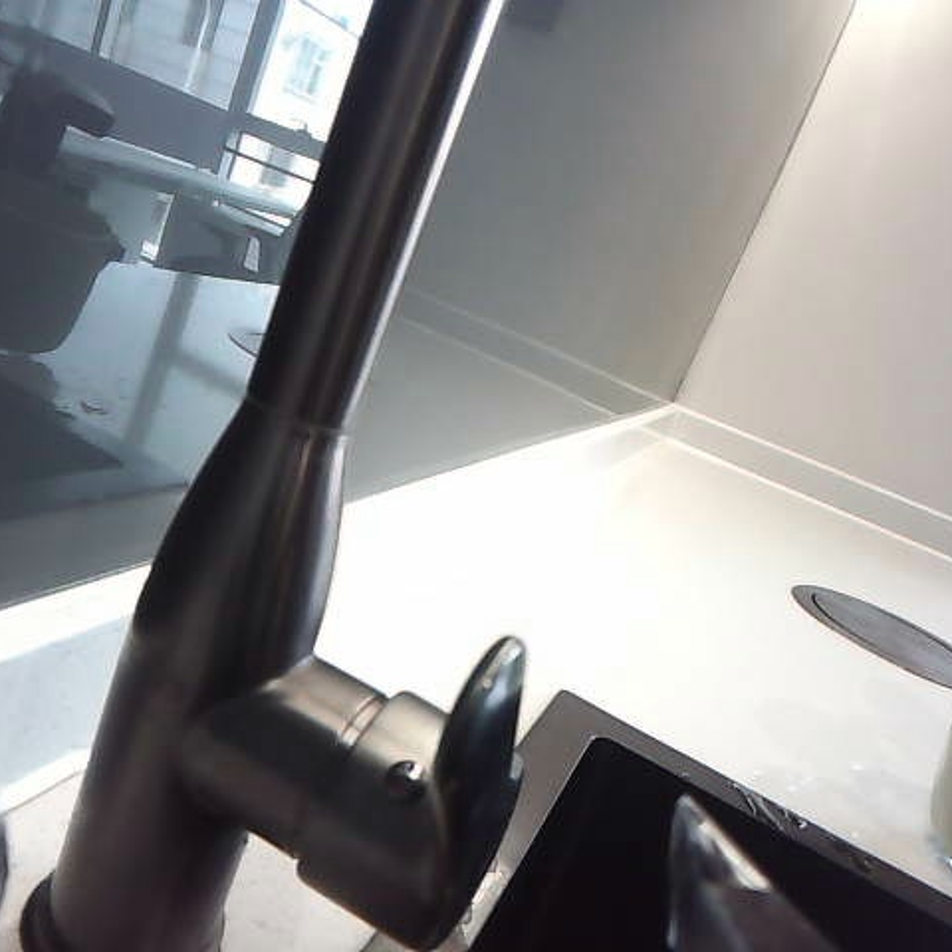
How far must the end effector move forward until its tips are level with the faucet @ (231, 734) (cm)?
7 cm

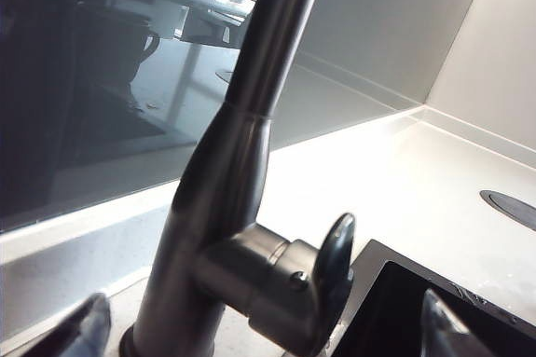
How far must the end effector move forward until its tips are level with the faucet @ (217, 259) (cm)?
8 cm

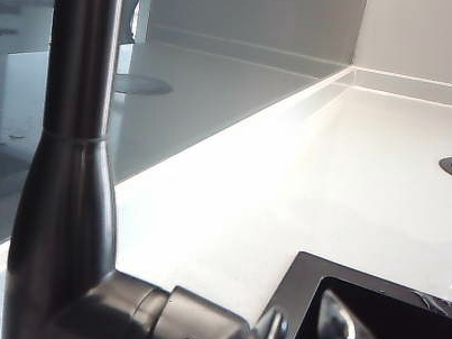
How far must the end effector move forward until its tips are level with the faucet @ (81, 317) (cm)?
6 cm

